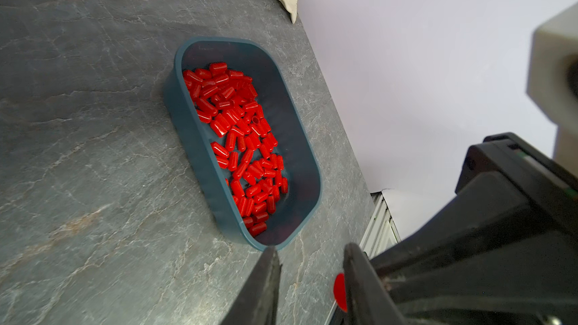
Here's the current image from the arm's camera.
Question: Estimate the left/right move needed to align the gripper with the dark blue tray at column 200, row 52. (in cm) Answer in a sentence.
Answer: Relative to the jaws, the side-to-side position of the dark blue tray at column 200, row 52 is 12.9cm left.

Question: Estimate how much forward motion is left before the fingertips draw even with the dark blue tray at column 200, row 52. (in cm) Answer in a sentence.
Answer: The fingertips would draw level with the dark blue tray at column 200, row 52 after a forward move of 22.1cm.

